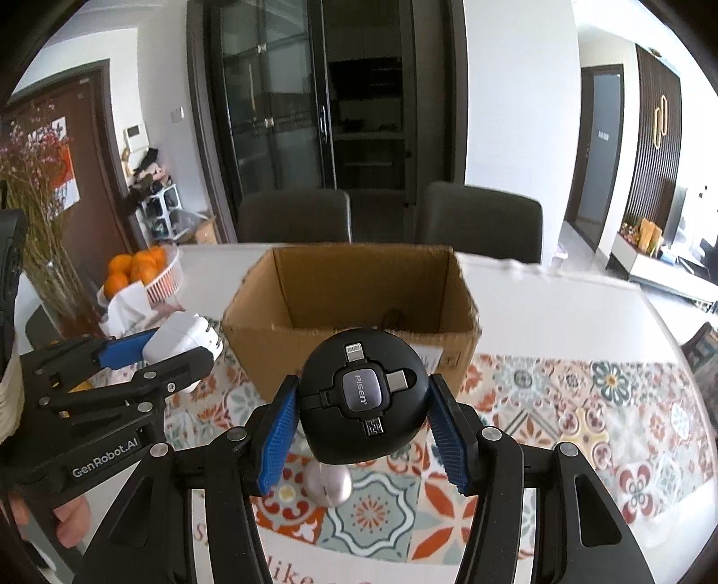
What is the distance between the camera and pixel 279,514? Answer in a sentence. From where the picture was taken, pixel 279,514 is about 0.225 m away.
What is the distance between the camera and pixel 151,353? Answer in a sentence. From where the picture was taken, pixel 151,353 is about 0.133 m away.
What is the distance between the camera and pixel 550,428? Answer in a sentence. From where the picture was taken, pixel 550,428 is about 0.272 m away.
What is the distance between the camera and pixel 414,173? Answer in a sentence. From where the picture was taken, pixel 414,173 is about 1.456 m away.
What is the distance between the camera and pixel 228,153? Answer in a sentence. From where the picture was taken, pixel 228,153 is about 1.416 m away.
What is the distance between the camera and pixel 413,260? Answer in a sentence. From where the picture was taken, pixel 413,260 is about 0.327 m away.
